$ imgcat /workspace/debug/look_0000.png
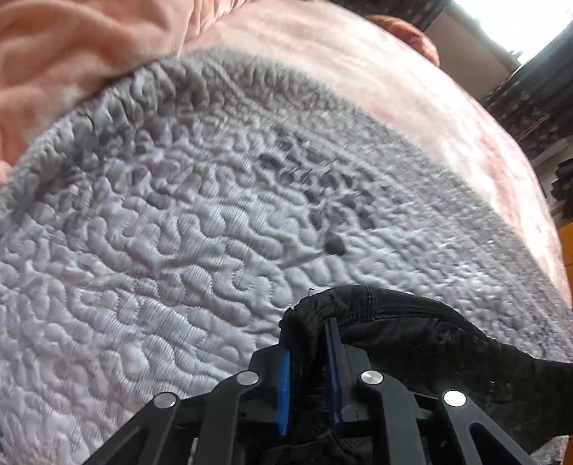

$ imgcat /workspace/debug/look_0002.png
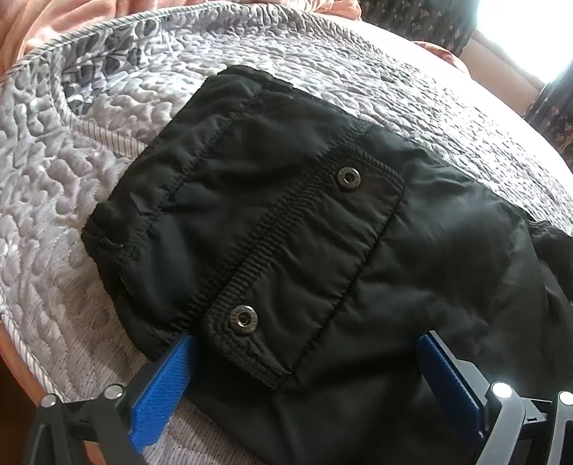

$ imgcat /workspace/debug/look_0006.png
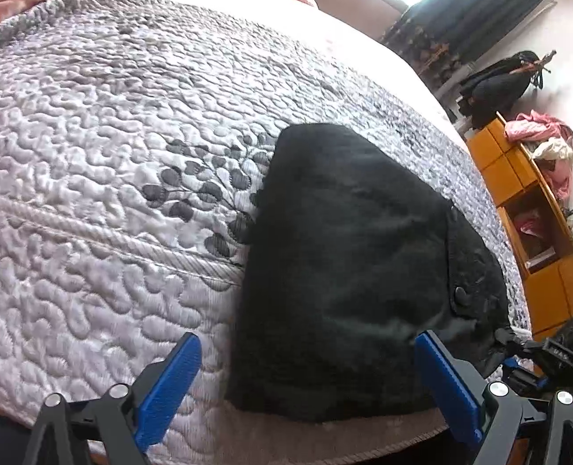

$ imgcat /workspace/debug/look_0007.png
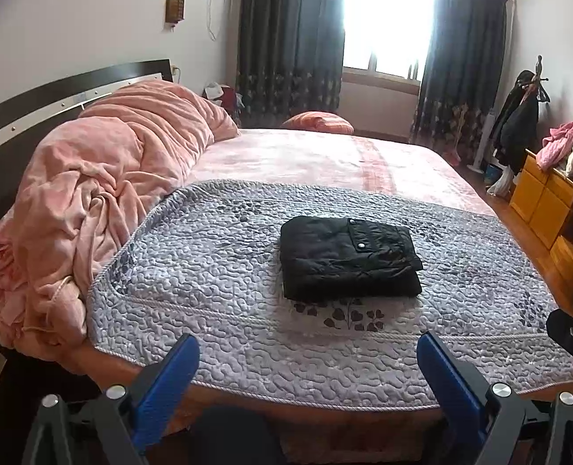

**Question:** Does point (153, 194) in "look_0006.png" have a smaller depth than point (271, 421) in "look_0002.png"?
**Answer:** no

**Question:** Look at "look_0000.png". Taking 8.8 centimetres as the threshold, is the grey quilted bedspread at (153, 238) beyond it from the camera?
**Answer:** yes

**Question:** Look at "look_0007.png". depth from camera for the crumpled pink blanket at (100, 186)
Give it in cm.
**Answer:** 62.2

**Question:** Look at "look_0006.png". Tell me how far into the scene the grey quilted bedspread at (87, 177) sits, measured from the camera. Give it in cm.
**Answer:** 20.1

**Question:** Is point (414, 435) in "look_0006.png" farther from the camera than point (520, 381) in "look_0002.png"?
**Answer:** yes

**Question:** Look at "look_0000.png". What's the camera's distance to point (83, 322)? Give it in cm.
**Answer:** 15.4

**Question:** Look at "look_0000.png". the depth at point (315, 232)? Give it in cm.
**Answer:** 26.0

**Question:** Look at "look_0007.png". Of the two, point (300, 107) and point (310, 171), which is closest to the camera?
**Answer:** point (310, 171)

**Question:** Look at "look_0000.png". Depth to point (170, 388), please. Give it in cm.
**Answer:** 15.7

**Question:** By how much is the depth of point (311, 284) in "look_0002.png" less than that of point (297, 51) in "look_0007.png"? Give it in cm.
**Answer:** 265.9

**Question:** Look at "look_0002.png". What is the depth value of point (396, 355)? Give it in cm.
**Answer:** 10.3

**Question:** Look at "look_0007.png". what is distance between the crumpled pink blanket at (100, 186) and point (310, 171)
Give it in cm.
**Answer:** 84.2

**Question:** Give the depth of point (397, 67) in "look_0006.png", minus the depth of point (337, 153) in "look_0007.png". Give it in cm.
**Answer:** -40.8

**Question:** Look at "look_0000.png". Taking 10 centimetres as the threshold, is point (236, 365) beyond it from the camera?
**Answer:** yes

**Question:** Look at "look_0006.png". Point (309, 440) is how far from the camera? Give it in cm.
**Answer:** 18.2

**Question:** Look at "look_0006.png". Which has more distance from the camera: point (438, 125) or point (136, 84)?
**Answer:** point (438, 125)

